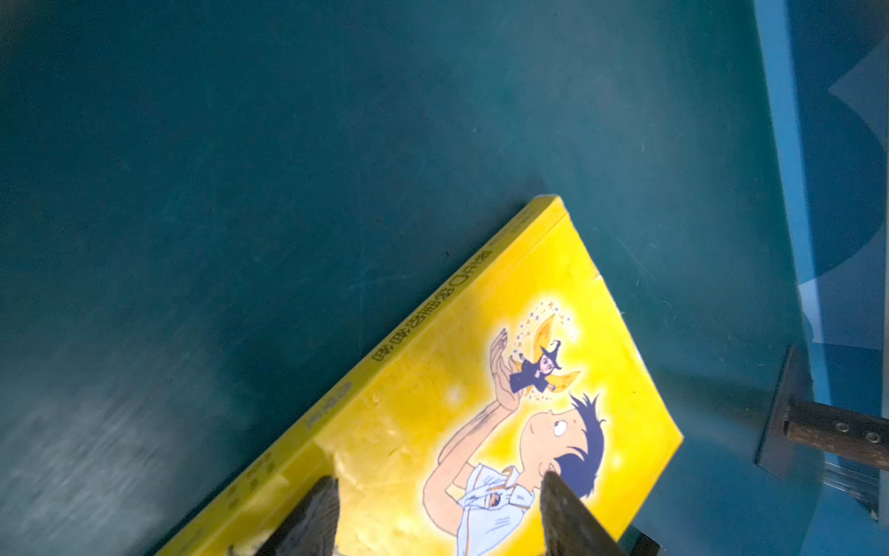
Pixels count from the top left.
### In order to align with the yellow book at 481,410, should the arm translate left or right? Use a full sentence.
Relative to the end effector, the yellow book at 481,410 falls on the right.

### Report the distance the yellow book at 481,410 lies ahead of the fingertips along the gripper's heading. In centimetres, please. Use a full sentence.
The yellow book at 481,410 lies ahead of the gripper tips, along the gripper axis, by 2.3 cm.

